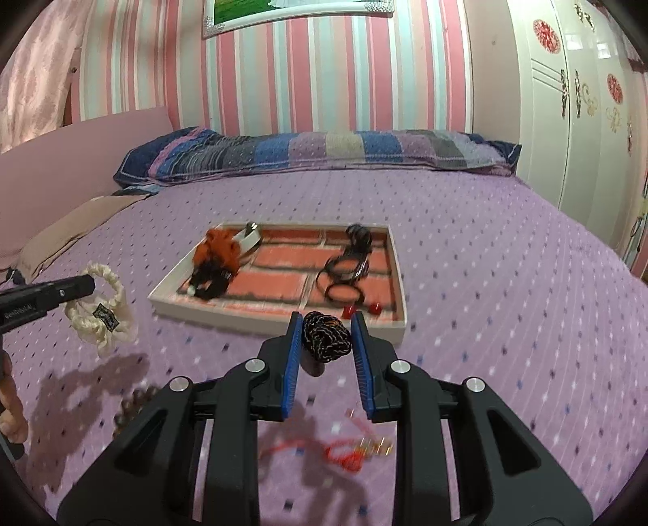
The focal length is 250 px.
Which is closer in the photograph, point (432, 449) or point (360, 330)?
point (432, 449)

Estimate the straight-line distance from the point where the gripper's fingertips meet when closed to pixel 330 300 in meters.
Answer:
0.19

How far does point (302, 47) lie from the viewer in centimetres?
122.0

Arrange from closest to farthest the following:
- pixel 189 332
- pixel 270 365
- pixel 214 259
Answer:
pixel 270 365, pixel 189 332, pixel 214 259

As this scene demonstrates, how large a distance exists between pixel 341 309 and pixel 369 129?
5.004ft

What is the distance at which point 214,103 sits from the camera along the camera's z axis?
1.47m

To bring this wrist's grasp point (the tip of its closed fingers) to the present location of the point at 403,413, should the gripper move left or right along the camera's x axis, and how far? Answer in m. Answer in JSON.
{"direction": "right", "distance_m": 0.020}

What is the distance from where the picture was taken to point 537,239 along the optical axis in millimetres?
419

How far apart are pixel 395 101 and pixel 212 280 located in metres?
1.60

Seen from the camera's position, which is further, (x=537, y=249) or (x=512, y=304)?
(x=537, y=249)

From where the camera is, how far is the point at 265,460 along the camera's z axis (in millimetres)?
146

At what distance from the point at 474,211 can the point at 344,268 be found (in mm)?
431

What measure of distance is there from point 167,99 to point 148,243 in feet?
5.75

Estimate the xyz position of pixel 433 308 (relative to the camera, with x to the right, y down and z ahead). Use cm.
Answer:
(14.2, 6.5, 29.5)

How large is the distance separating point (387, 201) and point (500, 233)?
11.88 inches

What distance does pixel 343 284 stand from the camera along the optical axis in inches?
13.76

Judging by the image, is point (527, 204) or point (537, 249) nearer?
point (537, 249)

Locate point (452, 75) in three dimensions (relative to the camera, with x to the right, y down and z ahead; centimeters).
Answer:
(87.7, -123.1, 118.6)

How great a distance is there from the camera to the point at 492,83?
94.2cm

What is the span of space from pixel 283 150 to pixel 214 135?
2.564 ft

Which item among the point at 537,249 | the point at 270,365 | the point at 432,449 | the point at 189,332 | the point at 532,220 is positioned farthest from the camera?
the point at 532,220

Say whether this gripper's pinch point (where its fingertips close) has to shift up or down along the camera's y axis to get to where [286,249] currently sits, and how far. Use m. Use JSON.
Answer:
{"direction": "up", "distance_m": 0.051}

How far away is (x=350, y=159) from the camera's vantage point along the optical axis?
1.00m

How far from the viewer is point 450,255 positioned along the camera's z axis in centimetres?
39.6

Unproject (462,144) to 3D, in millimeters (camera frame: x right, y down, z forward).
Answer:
(715, -585, 1049)

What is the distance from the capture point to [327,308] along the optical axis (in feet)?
1.02

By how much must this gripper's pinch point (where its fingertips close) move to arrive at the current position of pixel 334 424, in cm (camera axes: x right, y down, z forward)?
(0.9, 10.4, 4.8)
